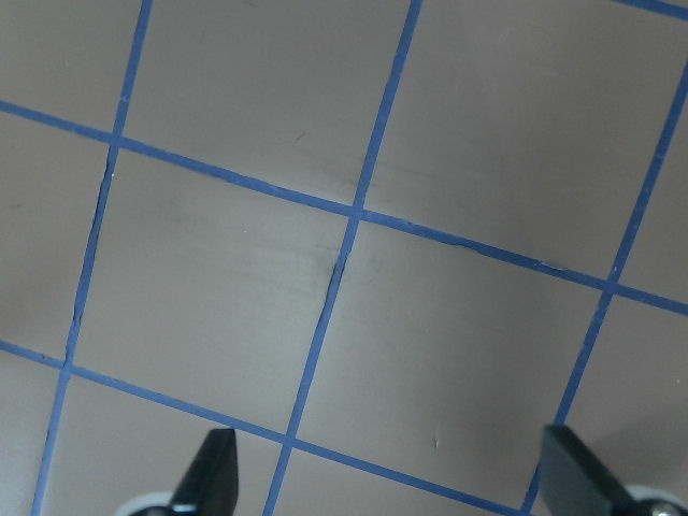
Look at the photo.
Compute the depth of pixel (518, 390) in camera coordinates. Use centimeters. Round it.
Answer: 47 centimeters.
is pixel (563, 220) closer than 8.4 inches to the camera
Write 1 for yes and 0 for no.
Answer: 0
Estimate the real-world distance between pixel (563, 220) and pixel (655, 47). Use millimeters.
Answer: 164 millimeters.
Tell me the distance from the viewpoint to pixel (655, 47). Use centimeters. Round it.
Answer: 42 centimeters.
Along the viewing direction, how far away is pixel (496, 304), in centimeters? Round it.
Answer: 46 centimeters.
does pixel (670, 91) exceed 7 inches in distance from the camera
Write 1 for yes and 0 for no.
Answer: 1
